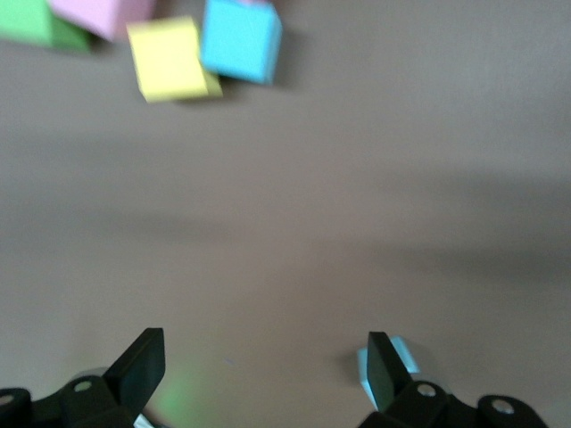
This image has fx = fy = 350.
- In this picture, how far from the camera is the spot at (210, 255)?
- 43.9 centimetres
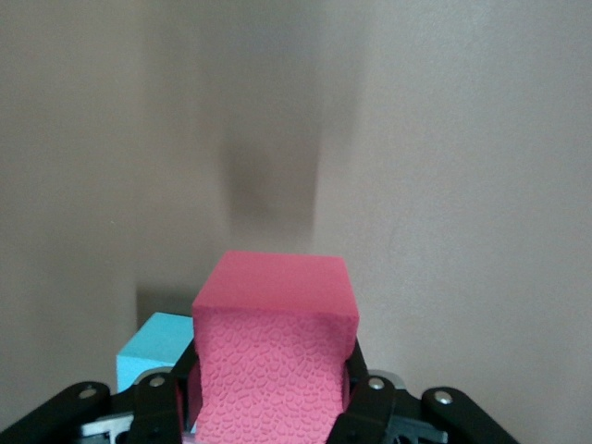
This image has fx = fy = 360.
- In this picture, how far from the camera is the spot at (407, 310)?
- 27.8 centimetres
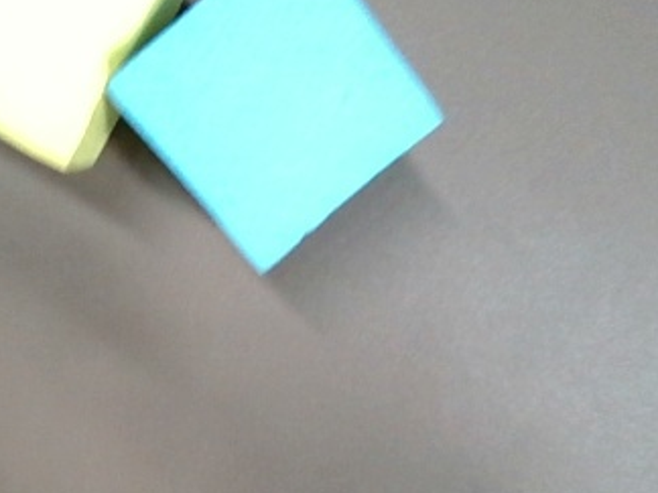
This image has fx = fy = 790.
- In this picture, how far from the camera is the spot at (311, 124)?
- 19.5 centimetres
